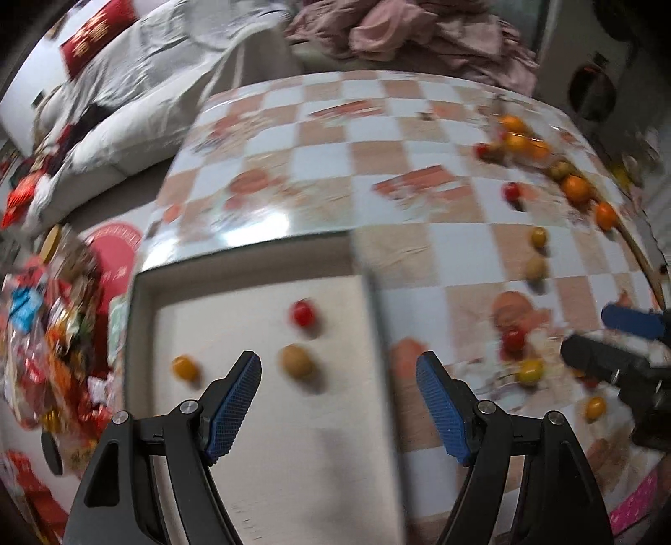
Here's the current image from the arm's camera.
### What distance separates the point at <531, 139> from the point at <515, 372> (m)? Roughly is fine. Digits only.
0.30

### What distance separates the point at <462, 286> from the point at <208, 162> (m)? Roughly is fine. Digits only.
0.34

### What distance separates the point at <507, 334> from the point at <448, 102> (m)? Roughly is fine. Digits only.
0.37

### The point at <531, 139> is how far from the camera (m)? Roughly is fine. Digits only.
0.23

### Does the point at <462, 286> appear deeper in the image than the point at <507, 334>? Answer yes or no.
Yes.

